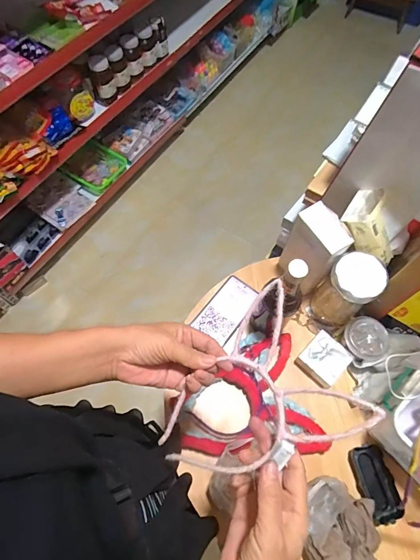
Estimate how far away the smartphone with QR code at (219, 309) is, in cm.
70.1
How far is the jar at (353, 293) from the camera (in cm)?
64.0
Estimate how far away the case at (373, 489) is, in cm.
57.3
